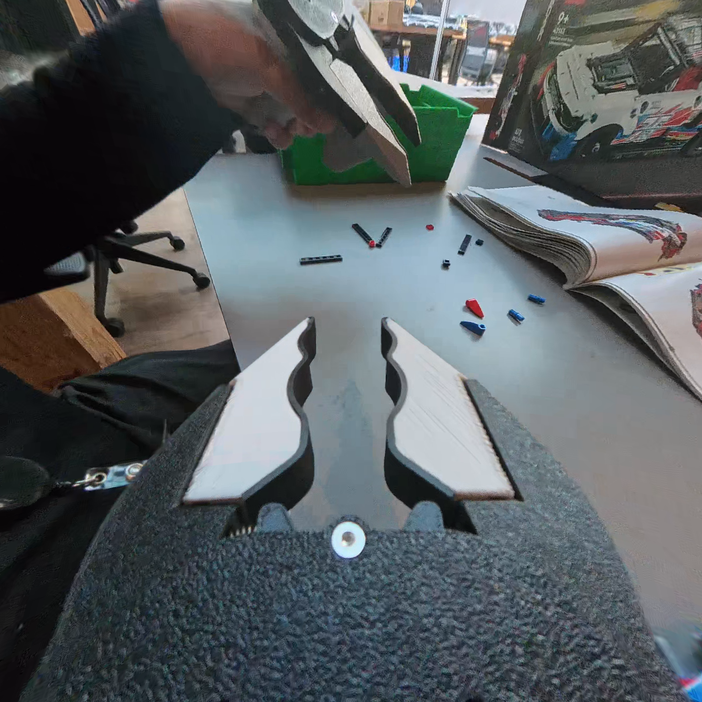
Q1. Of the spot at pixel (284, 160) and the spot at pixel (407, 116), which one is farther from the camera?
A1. The spot at pixel (284, 160).

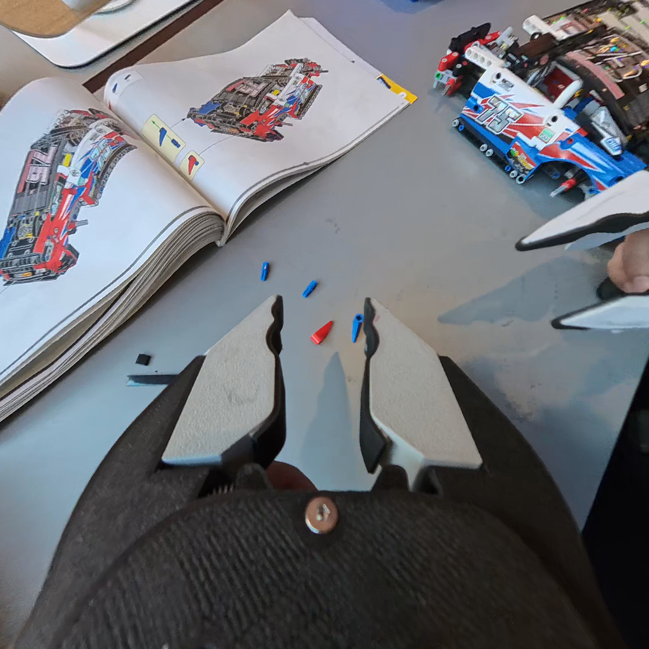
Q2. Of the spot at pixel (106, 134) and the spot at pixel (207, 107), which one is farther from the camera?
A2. The spot at pixel (207, 107).

